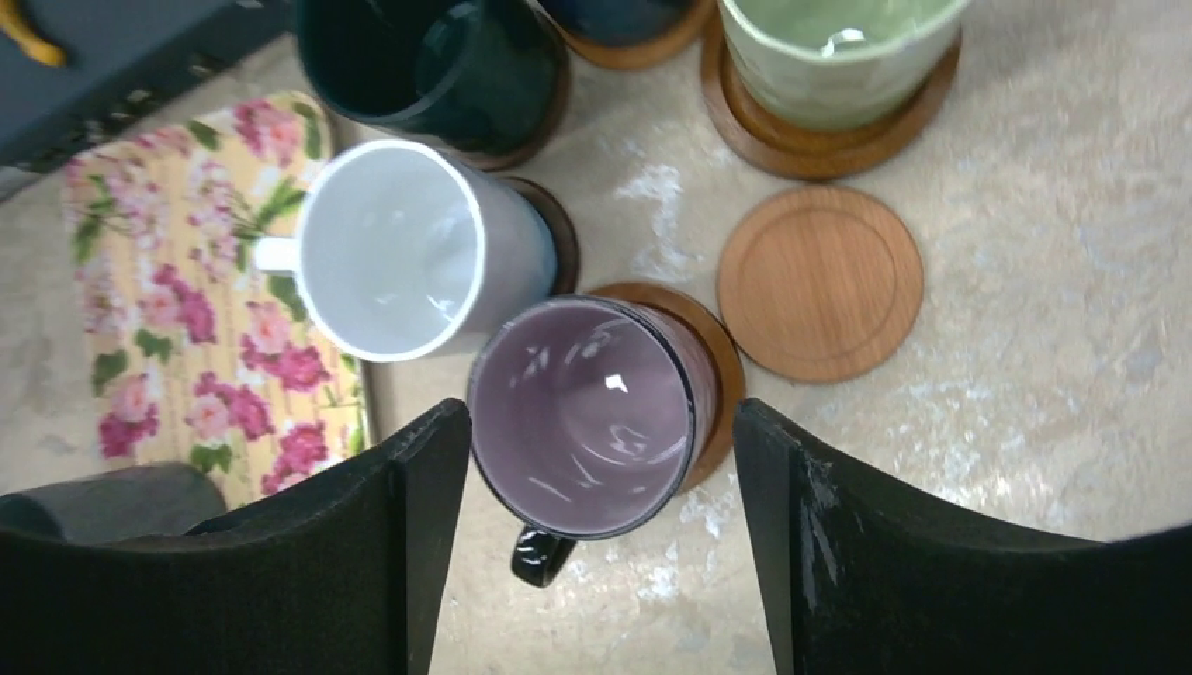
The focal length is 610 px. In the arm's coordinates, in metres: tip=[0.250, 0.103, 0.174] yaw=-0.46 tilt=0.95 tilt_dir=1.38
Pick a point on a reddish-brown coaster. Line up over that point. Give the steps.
Reddish-brown coaster: at (720, 356)
Going straight down, the gripper lands at: (702, 383)
Offset right in the picture ≈ 0.004 m
Offset up in the picture ≈ 0.011 m
Picture right, in the arm's axes = (cos(yaw), sin(yaw)) = (cos(-0.46), sin(-0.46)) = (0.896, -0.444)
Picture up, in the arm's axes = (-sin(yaw), cos(yaw)) = (0.444, 0.896)
Move = offset right · picture right + offset up · picture up = 0.004 · (0.896, -0.444) + 0.011 · (0.444, 0.896) = (0.008, 0.008) m
Goal = tip + move = (0.250, 0.103) + (0.008, 0.008) = (0.258, 0.111) m
Length of the move = √(0.008² + 0.008²) = 0.011 m
Lined up already (within 0.02 m)? 0.011 < 0.02, so yes
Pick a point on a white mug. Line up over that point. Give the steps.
White mug: at (394, 253)
Going straight down, the gripper lands at: (702, 383)
Offset right in the picture ≈ -0.149 m
Offset up in the picture ≈ 0.061 m
Picture right, in the arm's axes = (cos(yaw), sin(yaw)) = (cos(-0.46), sin(-0.46)) = (0.896, -0.444)
Picture up, in the arm's axes = (-sin(yaw), cos(yaw)) = (0.444, 0.896)
Move = offset right · picture right + offset up · picture up = -0.149 · (0.896, -0.444) + 0.061 · (0.444, 0.896) = (-0.106, 0.121) m
Goal = tip + move = (0.250, 0.103) + (-0.106, 0.121) = (0.144, 0.224) m
Length of the move = √((-0.106)² + 0.121²) = 0.161 m
Lined up already (within 0.02 m)? 0.161 ≥ 0.02, so no
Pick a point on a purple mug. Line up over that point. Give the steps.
Purple mug: at (577, 366)
Going straight down, the gripper lands at: (702, 383)
Offset right in the picture ≈ -0.064 m
Offset up in the picture ≈ 0.006 m
Picture right, in the arm's axes = (cos(yaw), sin(yaw)) = (cos(-0.46), sin(-0.46)) = (0.896, -0.444)
Picture up, in the arm's axes = (-sin(yaw), cos(yaw)) = (0.444, 0.896)
Move = offset right · picture right + offset up · picture up = -0.064 · (0.896, -0.444) + 0.006 · (0.444, 0.896) = (-0.055, 0.034) m
Goal = tip + move = (0.250, 0.103) + (-0.055, 0.034) = (0.195, 0.137) m
Length of the move = √((-0.055)² + 0.034²) = 0.065 m
Lined up already (within 0.02 m)? 0.065 ≥ 0.02, so no
